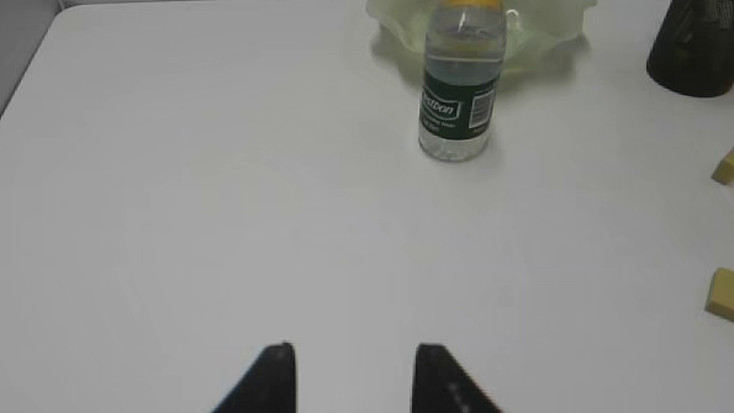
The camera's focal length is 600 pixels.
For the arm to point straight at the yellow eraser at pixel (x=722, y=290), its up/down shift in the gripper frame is 0.110 m down.
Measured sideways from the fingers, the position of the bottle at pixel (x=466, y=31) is 0.084 m to the right.
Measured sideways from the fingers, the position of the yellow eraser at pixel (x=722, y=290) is 0.247 m to the right.
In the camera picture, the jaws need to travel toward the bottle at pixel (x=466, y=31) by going up.
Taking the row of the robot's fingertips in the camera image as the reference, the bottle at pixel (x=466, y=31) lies above it.
